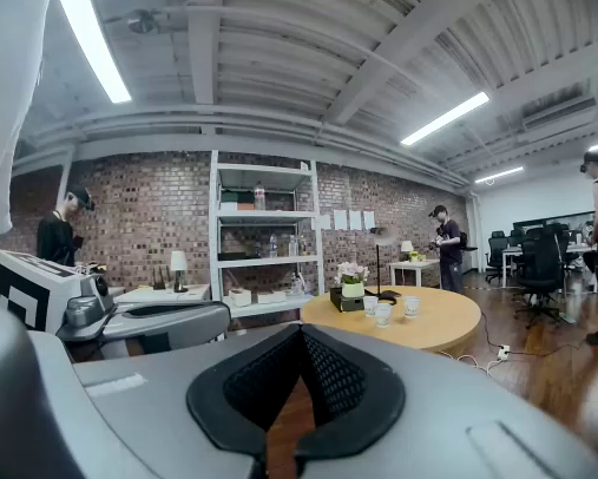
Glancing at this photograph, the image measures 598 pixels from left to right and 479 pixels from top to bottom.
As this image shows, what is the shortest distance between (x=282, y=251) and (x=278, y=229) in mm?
276

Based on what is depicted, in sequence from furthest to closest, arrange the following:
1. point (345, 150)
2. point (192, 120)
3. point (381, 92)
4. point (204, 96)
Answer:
1. point (345, 150)
2. point (381, 92)
3. point (192, 120)
4. point (204, 96)

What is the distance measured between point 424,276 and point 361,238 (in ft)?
6.041

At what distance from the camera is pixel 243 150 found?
6.794 ft

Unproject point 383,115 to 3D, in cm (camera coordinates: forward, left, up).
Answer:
(211.7, -122.9, 180.8)

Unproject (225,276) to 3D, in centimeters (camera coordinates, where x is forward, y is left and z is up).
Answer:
(189.7, 82.0, -41.8)

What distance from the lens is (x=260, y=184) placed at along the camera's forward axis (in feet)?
5.340

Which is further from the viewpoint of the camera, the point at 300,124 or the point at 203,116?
the point at 300,124

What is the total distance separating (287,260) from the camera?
1.531m

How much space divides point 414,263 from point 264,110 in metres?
2.953

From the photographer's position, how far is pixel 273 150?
220.8 centimetres

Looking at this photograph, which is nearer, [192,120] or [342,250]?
[192,120]

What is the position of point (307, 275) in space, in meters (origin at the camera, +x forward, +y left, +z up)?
(2.249, -0.106, -0.462)

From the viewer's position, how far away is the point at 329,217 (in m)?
2.419

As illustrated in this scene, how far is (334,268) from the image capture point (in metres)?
2.392

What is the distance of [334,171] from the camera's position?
2516 mm

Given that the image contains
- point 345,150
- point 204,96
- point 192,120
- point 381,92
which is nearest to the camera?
point 204,96

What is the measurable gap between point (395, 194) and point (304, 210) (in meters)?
1.871

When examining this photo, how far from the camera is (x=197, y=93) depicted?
50.19 inches

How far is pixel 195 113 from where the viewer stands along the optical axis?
5.281 ft

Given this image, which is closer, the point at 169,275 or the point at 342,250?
the point at 169,275

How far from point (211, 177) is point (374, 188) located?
8.109 ft

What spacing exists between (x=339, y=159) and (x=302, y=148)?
608 mm
